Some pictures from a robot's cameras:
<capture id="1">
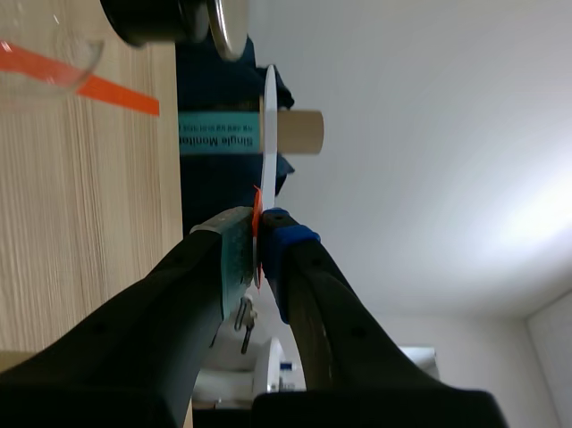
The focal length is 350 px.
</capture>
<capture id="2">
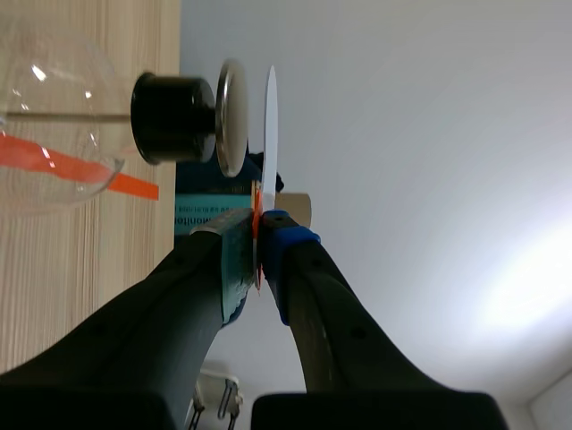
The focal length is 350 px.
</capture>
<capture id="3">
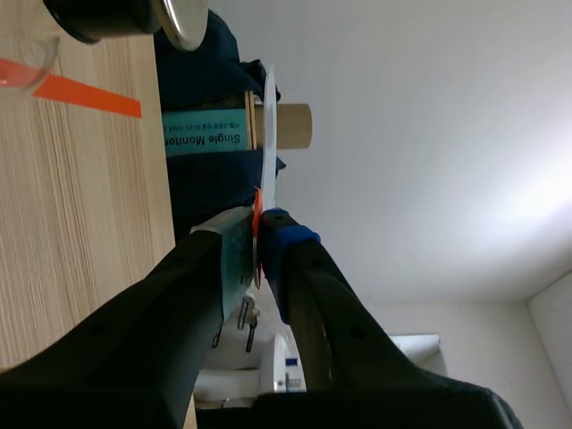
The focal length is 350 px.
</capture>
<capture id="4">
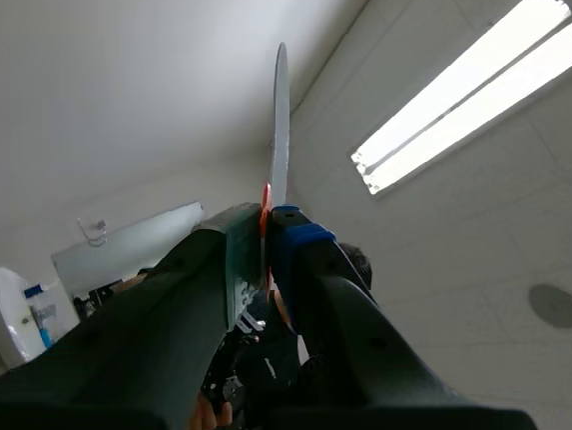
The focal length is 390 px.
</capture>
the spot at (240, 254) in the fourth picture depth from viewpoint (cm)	10.7
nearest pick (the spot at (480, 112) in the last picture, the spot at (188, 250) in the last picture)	spot at (188, 250) in the last picture
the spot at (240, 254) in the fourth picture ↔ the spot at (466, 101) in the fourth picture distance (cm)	146.8
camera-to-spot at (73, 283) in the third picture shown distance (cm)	27.7
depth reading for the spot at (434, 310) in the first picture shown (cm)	231.6
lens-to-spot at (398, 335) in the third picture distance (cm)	237.9
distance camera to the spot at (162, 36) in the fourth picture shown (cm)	131.8
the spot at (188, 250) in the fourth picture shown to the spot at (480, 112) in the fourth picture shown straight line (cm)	146.0
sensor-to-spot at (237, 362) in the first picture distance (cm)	240.0
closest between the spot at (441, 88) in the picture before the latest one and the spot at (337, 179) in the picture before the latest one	spot at (441, 88) in the picture before the latest one
